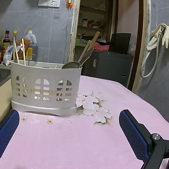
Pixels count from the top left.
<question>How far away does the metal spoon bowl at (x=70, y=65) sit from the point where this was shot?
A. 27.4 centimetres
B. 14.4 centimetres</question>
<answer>A</answer>
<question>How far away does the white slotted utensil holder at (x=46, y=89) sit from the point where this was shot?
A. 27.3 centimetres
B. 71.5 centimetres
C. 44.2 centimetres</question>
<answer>A</answer>
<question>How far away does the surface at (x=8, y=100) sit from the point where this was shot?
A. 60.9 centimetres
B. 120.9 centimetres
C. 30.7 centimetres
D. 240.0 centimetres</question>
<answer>C</answer>
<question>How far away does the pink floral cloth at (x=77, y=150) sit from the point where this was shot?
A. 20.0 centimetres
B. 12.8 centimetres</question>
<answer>A</answer>
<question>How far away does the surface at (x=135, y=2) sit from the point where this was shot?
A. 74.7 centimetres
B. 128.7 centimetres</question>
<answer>B</answer>
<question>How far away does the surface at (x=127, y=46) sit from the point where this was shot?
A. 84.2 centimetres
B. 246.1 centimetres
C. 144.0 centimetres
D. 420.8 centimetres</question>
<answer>C</answer>
